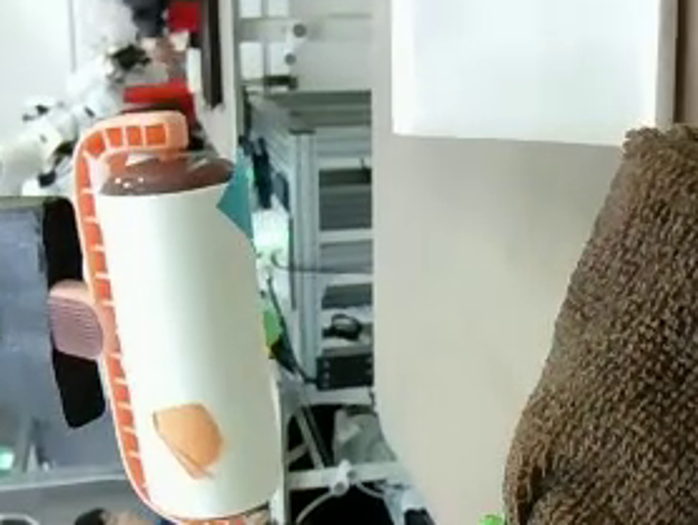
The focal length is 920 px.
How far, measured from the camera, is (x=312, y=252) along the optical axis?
2.106 meters

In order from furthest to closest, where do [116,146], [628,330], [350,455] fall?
[350,455]
[116,146]
[628,330]

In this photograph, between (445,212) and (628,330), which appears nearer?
(628,330)

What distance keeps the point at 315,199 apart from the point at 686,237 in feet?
6.548

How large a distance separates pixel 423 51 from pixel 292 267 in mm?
1768

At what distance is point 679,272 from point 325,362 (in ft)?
6.941

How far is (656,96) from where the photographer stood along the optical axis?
0.325 meters

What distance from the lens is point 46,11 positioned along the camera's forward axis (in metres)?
5.163

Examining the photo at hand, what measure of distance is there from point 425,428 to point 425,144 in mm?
219

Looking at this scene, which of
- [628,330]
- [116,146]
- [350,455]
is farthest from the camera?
[350,455]

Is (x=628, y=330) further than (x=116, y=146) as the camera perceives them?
No

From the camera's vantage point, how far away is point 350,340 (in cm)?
222.6

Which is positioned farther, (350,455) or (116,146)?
(350,455)

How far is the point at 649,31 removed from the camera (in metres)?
0.321

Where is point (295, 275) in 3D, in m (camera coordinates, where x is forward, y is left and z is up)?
(2.107, 0.125, -0.028)

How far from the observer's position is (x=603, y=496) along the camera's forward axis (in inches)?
4.44

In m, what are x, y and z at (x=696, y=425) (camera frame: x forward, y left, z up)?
(0.109, -0.044, -0.020)

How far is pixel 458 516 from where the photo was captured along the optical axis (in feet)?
2.105

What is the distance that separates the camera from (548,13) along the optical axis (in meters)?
0.325

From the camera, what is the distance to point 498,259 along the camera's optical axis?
1.744 feet

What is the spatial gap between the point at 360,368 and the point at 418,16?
1934 millimetres

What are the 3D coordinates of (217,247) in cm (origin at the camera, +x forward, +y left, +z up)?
(23.9, 3.5, 0.4)

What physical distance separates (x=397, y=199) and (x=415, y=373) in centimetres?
13.8
